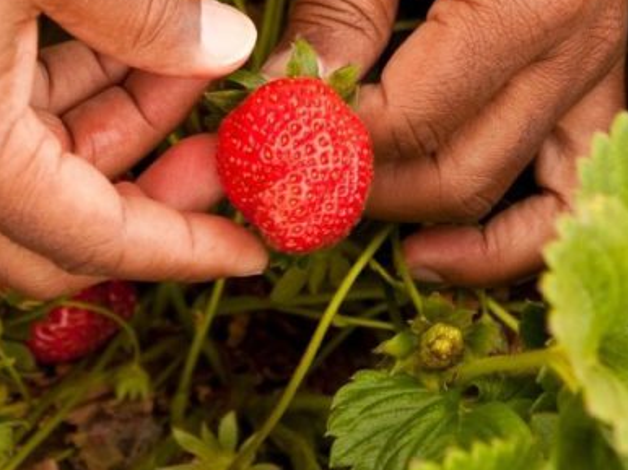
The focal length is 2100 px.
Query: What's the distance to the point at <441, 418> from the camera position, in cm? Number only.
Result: 51.0
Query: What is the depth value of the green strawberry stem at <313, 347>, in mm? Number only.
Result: 542
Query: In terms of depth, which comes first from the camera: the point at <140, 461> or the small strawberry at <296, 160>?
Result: small strawberry at <296, 160>
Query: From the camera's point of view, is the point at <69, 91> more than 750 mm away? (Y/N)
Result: N.
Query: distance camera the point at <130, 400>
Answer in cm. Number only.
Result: 61.7
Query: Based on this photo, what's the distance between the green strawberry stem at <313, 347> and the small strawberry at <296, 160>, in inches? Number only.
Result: 2.9
